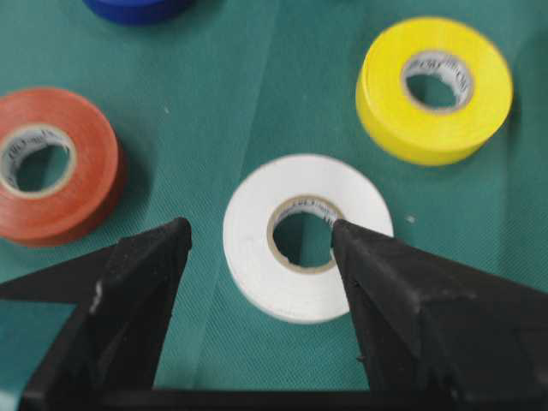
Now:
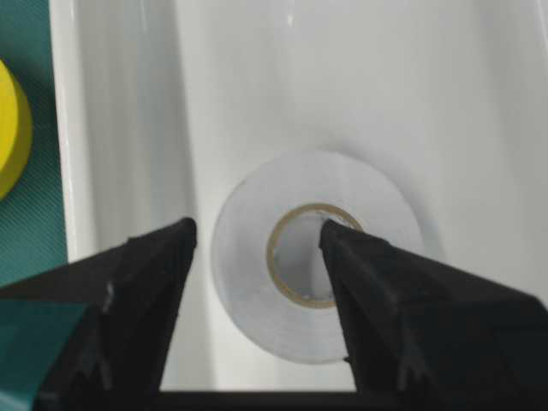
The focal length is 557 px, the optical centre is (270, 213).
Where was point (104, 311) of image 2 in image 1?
on the gripper
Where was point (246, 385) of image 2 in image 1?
out of view
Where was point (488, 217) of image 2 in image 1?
out of view
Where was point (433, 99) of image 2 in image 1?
out of view
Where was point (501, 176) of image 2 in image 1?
out of view
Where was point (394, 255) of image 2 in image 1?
on the gripper
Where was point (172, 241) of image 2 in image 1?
on the gripper
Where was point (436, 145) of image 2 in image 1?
out of view
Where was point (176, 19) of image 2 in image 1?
out of view
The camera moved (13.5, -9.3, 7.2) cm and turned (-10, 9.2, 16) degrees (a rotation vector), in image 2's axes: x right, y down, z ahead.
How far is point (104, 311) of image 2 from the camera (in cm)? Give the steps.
In image 1: it moves with the camera, so can't triangulate
Depth by eye ≈ 8.7 cm
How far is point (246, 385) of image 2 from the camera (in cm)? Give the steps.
In image 1: out of view, so can't triangulate
Depth by eye ≈ 20.6 cm
